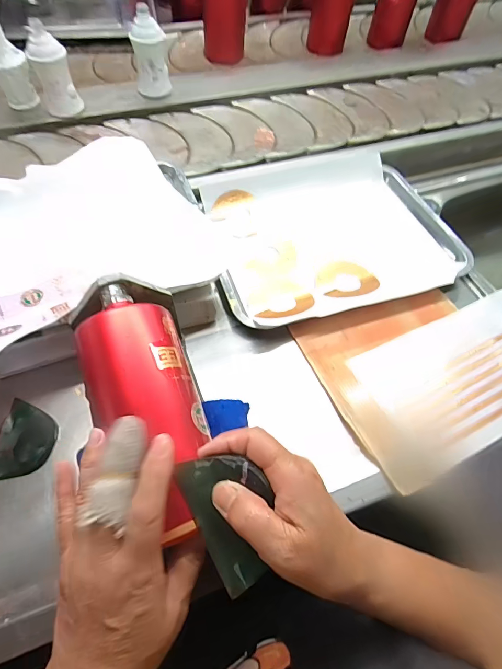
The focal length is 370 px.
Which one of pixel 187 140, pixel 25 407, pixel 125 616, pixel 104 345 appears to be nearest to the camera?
pixel 125 616

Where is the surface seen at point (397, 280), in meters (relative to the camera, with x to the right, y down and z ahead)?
(0.197, -0.072, 0.502)

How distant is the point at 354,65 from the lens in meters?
0.810

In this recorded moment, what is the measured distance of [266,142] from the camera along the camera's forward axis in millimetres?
645

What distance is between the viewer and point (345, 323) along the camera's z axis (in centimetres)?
47.0

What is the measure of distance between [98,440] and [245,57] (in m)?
0.867

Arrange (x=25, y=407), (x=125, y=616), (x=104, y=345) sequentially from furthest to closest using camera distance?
(x=25, y=407) → (x=104, y=345) → (x=125, y=616)

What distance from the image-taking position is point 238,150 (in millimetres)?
632

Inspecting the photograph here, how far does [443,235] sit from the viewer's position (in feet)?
1.800

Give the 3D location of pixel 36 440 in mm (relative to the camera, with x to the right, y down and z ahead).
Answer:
(-212, 105, 370)

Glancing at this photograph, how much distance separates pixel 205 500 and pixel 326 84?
0.815 meters

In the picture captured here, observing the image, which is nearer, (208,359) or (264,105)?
(208,359)

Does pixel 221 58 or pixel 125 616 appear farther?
pixel 221 58

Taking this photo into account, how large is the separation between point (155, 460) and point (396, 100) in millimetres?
819

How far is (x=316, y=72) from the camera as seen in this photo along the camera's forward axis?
0.777 m

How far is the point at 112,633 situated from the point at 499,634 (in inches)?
9.65

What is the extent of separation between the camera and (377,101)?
28.73 inches

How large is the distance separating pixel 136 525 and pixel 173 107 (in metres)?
0.705

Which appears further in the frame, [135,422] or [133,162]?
[133,162]

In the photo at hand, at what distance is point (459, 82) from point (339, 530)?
3.146 ft

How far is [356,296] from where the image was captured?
48.8cm

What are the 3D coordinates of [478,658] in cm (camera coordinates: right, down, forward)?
(13.9, 19.8, 22.8)

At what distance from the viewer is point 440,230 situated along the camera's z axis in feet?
1.814
